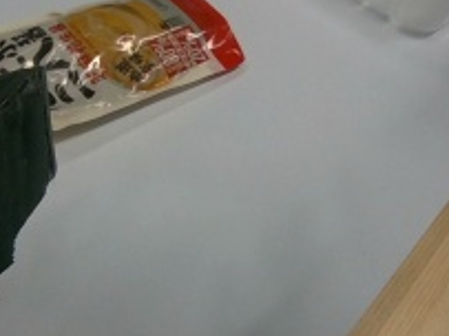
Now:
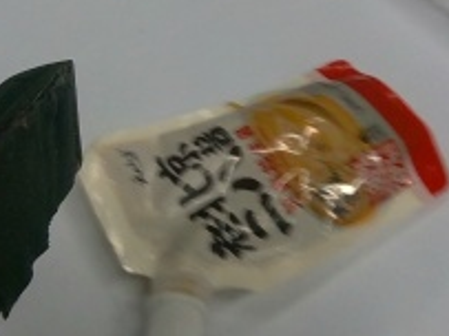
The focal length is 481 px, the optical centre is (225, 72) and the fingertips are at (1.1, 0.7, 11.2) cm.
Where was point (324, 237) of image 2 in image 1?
[122, 99]
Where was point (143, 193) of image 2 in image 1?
out of view
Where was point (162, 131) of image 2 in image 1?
out of view
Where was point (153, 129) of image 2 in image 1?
out of view
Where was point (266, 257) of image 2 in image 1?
[70, 114]
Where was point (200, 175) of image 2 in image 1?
[15, 61]
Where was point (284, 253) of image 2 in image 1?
[87, 112]
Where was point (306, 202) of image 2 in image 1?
[109, 74]
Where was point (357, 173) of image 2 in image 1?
[155, 51]
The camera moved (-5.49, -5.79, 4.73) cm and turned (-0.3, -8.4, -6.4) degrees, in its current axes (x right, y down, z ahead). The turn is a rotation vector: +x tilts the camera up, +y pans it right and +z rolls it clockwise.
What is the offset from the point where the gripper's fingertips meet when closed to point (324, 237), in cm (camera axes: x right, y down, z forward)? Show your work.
Match in image 1: (122, 99)
Lens distortion: small
Corrected for the turn = (122, 99) rotated by (0.3, 8.4, 6.4) degrees = (192, 88)
Disparity in y = 88 − 237 = -149 px
Pixels from centre = 88 − 72 = 16 px
Depth = (focal length × move down − pixels from centre × move ahead) / disparity = (481 × (-5.79) − 16 × 4.73) / (-149) = (-2784.99 − 75.68) / (-149) = -2860.67 / (-149) = 19.2 cm
Right of the camera = (x − centre x) × depth / focal length = (324 − 225) × 19.2 / 481 = 4.0 cm
Down from the camera = (y − centre y) × depth / focal length = (237 − 72) × 19.2 / 481 = 6.6 cm
From the fingertips = (right, down, depth) − fingertips = (4.0, 6.6, 19.2) − (1.1, 0.7, 11.2) = (2.9, 5.9, 8.0) cm
Between the fingers? no
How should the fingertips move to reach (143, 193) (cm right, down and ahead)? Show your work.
Match in image 1: out of view, so can't triangulate
Depth ≈ 18.5 cm
Right of the camera = (x − centre x) × depth / focal length = (143 − 225) × 18.5 / 481 = -3.2 cm
Down from the camera = (y − centre y) × depth / focal length = (193 − 72) × 18.5 / 481 = 4.7 cm
From the fingertips = (right, down, depth) − fingertips = (-3.2, 4.7, 18.5) − (1.1, 0.7, 11.2) = (-4.3, 4.0, 7.3) cm
Between the fingers? no
